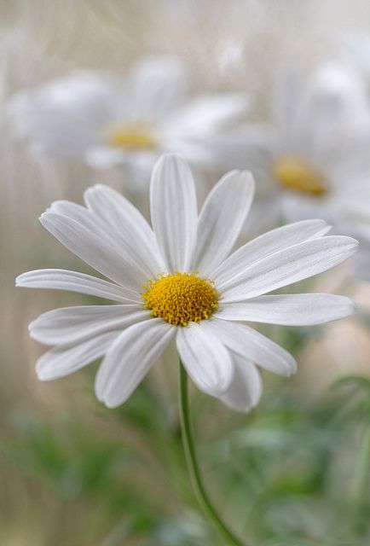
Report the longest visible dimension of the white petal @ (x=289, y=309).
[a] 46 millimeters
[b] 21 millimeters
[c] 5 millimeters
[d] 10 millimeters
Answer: b
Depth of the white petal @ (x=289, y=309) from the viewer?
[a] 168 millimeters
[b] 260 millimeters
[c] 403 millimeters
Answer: a
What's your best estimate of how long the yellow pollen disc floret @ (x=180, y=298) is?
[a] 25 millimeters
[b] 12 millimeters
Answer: b
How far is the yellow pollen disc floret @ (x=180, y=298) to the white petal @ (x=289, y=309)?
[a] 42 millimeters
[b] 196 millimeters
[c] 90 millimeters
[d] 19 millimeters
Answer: d
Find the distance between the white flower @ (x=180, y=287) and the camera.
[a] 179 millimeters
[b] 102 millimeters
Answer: a
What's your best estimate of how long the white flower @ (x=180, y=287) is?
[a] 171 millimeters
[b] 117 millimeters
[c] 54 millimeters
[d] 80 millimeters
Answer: c
